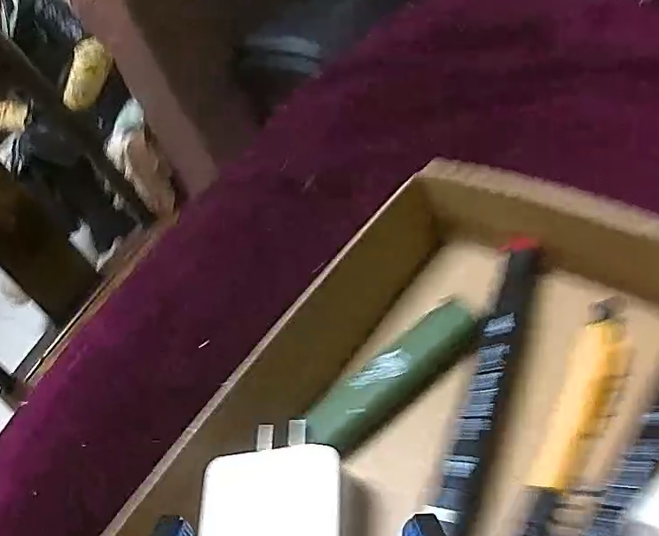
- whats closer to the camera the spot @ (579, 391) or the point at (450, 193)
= spot @ (579, 391)
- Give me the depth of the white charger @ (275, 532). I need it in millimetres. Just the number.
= 148
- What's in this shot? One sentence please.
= A slightly blurry view of an open cardboard box on a purple cloth, holding a white plug, a green cylindrical item, and some long black and yellow items.
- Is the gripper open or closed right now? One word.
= Open
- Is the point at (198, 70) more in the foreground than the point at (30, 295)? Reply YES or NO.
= NO
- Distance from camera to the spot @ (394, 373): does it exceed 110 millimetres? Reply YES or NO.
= YES
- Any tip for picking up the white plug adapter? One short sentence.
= Grip it by the sides of its white body and keep off the metal prongs.
